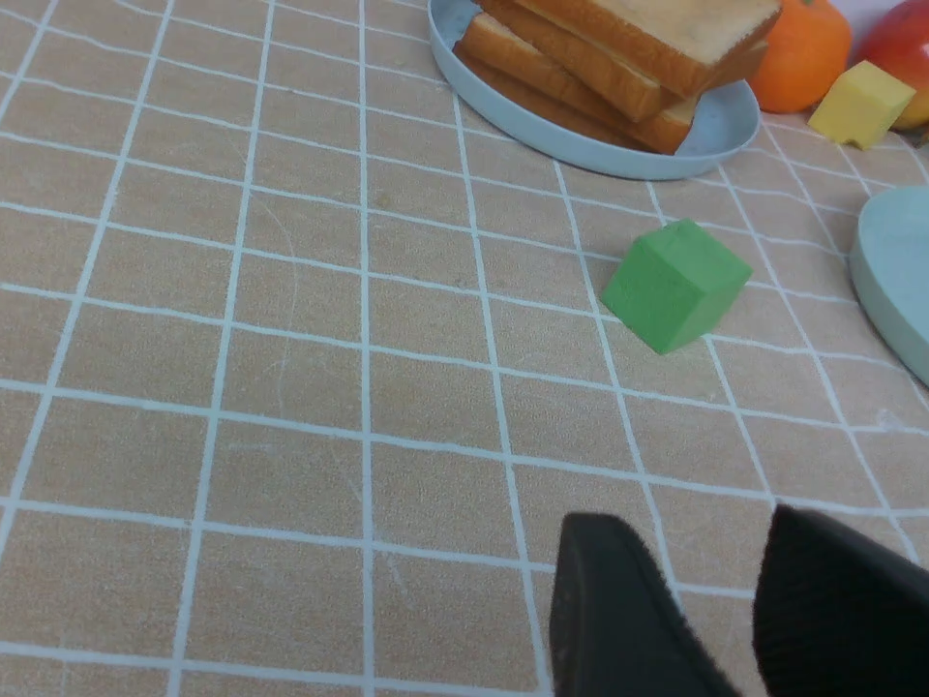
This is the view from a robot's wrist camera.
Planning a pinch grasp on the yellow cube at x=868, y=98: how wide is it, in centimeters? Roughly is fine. 4 cm
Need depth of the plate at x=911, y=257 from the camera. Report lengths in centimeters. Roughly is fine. 43 cm
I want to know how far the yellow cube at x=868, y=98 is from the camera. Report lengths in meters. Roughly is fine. 0.48 m
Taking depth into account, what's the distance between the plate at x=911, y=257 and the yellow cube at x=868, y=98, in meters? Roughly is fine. 0.11 m
